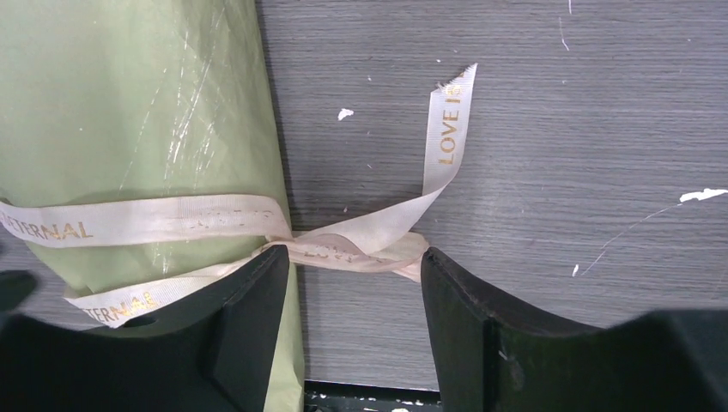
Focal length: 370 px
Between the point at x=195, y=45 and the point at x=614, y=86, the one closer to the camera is the point at x=195, y=45.
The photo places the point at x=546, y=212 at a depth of 10 in.
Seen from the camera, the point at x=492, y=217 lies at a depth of 10 in.
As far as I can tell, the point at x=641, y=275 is 10 in from the camera.
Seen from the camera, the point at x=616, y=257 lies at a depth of 10 in.
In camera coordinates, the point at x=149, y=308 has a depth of 9 in.
